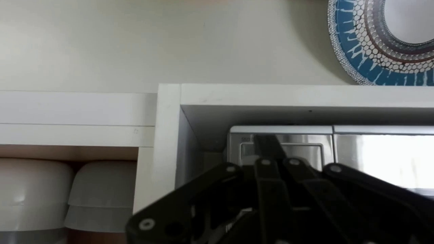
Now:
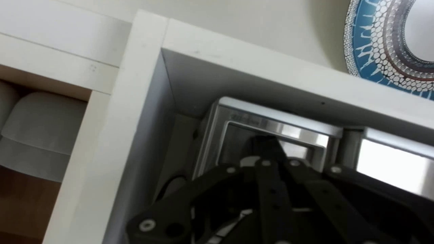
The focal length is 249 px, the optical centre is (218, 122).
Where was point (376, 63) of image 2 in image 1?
[371, 59]
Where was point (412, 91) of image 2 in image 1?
[414, 74]
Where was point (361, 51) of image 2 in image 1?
[353, 52]
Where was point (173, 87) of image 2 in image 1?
[194, 130]
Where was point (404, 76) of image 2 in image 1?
[402, 63]
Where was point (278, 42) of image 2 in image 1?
[275, 66]
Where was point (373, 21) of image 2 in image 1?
[355, 25]
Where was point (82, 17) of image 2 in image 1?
[121, 99]
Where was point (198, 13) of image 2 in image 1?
[200, 62]
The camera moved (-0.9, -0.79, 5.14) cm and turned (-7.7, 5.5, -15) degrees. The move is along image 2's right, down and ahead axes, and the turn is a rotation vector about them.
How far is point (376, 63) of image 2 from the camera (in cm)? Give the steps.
Same point in image 1: (371, 59)
Lens distortion: small
Corrected for the turn = (371, 59) rotated by (7.7, -5.5, 15) degrees = (359, 66)
Shift in x = 359 − 376 = -17 px
Pixels from centre = 359 − 218 = 141 px
Depth = (focal length × move right − pixels from centre × move ahead) / shift = (249 × (-0.9) − 141 × 5.14) / (-17) = (-224.1 − 724.74) / (-17) = -948.84 / (-17) = 55.8 cm
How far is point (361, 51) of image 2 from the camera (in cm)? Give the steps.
Same point in image 1: (353, 52)
Lens distortion: small
Corrected for the turn = (353, 52) rotated by (7.7, -5.5, 15) degrees = (345, 54)
Shift in x = 345 − 361 = -16 px
Pixels from centre = 345 − 218 = 127 px
Depth = (focal length × move right − pixels from centre × move ahead) / shift = (249 × (-0.9) − 127 × 5.14) / (-16) = (-224.1 − 652.78) / (-16) = -876.88 / (-16) = 54.8 cm
